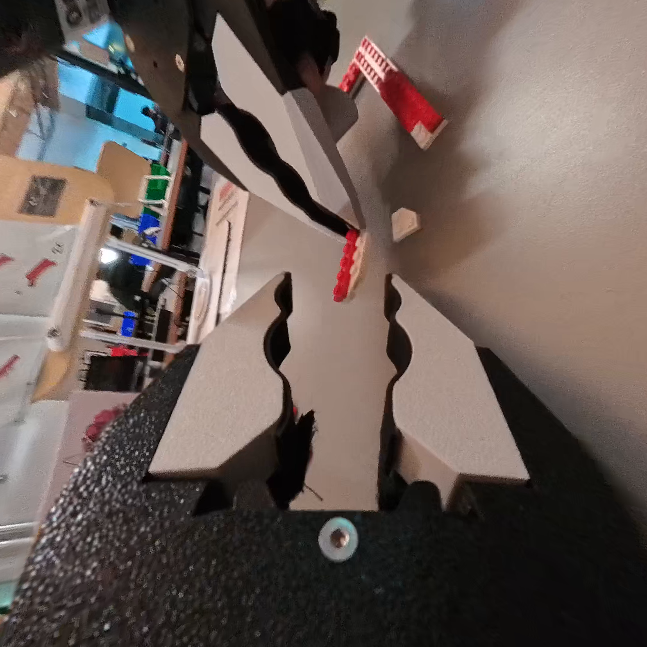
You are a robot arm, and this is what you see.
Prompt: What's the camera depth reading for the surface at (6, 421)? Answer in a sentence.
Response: The surface at (6, 421) lies at roughly 0.353m from the camera.

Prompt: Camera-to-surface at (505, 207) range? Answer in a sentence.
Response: The camera depth at the surface at (505, 207) is 0.122m.

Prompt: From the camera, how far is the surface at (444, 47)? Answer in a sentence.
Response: The surface at (444, 47) is at a depth of 0.164m.

